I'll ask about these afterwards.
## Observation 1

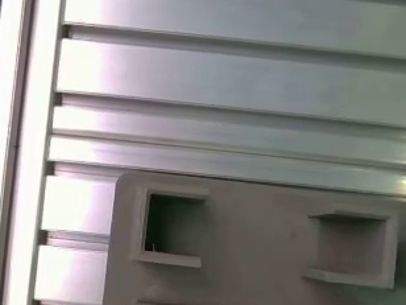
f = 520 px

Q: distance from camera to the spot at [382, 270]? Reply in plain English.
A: About 260 mm from the camera.
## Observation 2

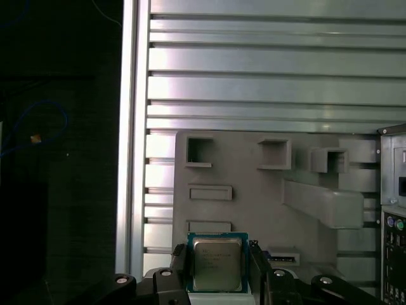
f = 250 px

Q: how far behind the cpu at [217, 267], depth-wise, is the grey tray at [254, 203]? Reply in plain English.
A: Close to 185 mm.
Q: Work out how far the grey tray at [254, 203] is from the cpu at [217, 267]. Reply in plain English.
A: 194 mm
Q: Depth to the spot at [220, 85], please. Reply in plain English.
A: Looks like 342 mm.
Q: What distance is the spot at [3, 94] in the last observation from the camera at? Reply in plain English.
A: The depth is 1109 mm.
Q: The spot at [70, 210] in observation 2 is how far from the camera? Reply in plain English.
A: It's roughly 1175 mm from the lens.
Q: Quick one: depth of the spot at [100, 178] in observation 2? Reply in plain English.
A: Around 1184 mm.
